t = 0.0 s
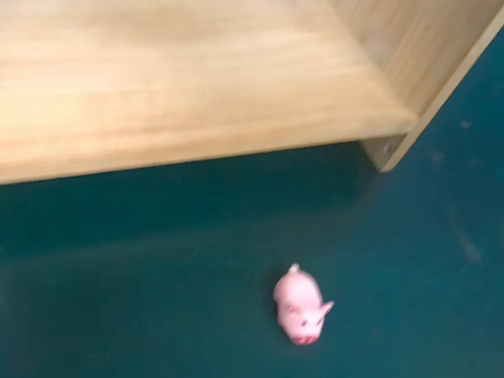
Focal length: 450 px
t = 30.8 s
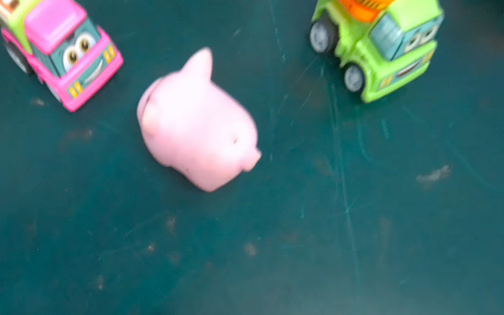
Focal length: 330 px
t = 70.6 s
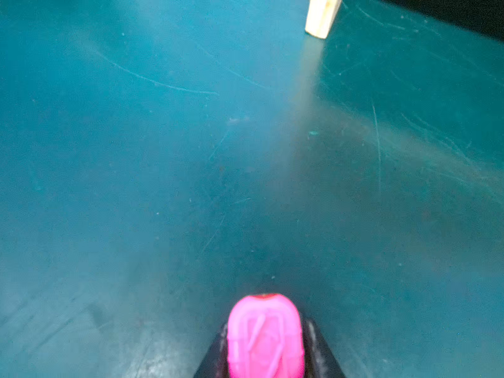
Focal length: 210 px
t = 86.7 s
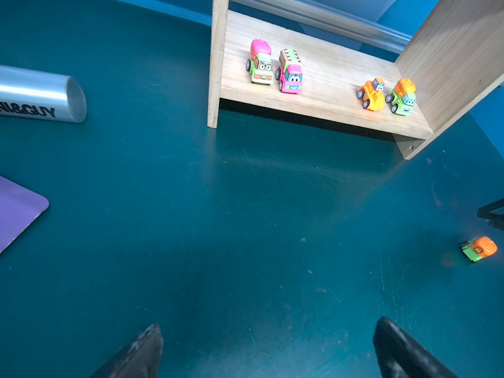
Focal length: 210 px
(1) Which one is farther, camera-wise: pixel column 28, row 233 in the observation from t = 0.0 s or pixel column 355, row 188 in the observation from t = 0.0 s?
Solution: pixel column 355, row 188 in the observation from t = 0.0 s
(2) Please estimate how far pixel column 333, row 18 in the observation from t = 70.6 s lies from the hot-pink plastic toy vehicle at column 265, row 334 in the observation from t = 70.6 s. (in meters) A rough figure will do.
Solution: 0.16
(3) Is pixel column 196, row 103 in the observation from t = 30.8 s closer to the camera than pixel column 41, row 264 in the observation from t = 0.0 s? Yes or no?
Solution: yes
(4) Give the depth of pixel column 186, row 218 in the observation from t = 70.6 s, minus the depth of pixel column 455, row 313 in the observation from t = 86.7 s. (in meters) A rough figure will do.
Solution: -0.15
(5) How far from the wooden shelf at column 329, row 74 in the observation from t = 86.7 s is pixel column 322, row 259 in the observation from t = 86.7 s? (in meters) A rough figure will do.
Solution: 0.28
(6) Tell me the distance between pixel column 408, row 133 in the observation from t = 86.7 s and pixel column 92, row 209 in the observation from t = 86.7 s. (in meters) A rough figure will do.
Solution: 0.46
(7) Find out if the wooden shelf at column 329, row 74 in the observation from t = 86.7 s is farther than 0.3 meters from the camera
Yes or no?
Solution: yes
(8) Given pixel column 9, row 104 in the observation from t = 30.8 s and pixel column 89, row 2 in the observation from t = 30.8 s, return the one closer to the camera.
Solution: pixel column 9, row 104 in the observation from t = 30.8 s
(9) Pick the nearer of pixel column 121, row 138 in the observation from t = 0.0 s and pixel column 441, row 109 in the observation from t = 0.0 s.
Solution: pixel column 121, row 138 in the observation from t = 0.0 s
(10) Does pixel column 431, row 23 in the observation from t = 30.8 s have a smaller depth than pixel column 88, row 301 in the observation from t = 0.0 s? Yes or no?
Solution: yes
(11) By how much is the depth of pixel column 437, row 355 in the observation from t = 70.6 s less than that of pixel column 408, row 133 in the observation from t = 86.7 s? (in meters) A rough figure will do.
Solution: 0.27
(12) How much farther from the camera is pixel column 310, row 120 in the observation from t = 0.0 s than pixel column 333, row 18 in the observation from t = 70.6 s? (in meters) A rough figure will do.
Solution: 0.26
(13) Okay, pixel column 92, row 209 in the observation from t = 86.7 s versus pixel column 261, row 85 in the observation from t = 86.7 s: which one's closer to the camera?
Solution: pixel column 92, row 209 in the observation from t = 86.7 s
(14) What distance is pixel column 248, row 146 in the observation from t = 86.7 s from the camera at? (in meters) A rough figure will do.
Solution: 0.33
